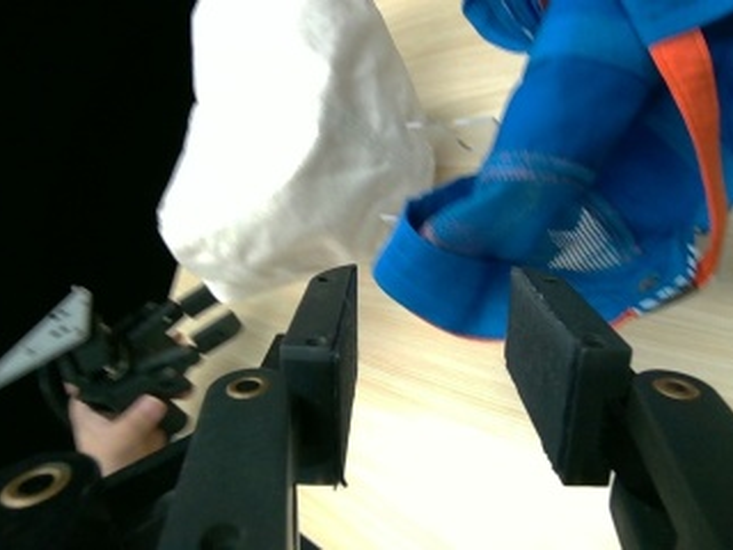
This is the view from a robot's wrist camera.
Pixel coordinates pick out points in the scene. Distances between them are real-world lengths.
From the spot at pixel (525, 127) to the spot at pixel (578, 376) it is 12.0 cm.
The distance from the camera to the spot at pixel (525, 127) is 16.9 cm.
Measured from the camera, the closer of the spot at pixel (278, 399) and the spot at pixel (539, 525) is the spot at pixel (278, 399).
In terms of distance to the camera, between the spot at pixel (578, 376) and the spot at pixel (134, 228) the larger belongs to the spot at pixel (134, 228).
The spot at pixel (628, 250) has a depth from the camera of 19.2 cm.
The picture puts the spot at pixel (129, 397) at a depth of 40.7 cm.
The distance of the spot at pixel (129, 397) from the spot at pixel (278, 399) is about 39.2 cm.
